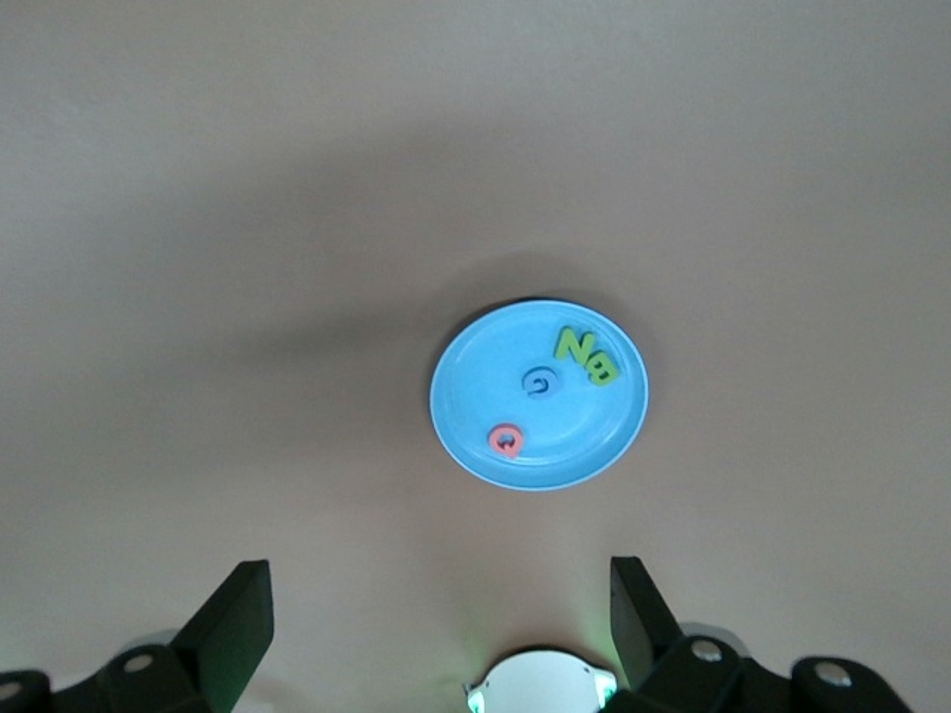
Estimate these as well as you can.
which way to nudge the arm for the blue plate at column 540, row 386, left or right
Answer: right
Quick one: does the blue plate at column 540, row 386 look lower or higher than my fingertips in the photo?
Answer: higher
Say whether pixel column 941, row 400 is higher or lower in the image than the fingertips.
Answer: higher
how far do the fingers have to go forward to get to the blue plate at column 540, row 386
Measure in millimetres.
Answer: roughly 373 mm
